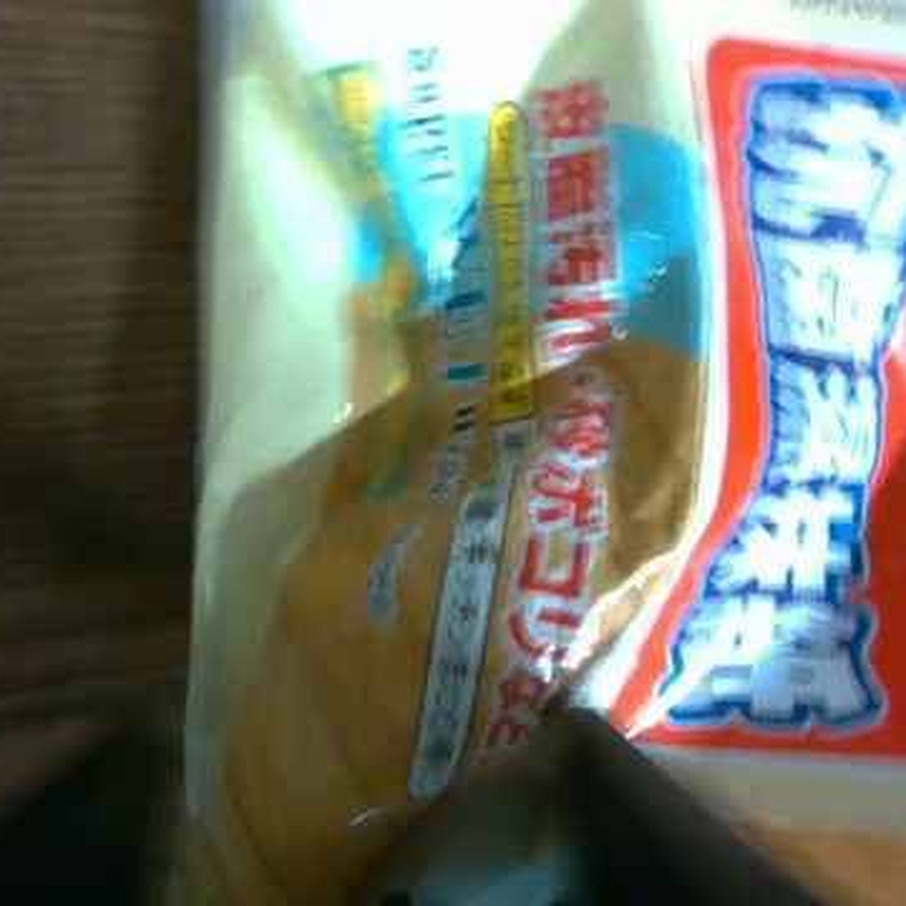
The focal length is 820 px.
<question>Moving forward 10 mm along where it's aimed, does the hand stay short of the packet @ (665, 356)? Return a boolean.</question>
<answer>True</answer>
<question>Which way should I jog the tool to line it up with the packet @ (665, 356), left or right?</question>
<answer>Right.</answer>
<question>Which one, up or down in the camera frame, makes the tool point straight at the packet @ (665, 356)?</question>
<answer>Up.</answer>
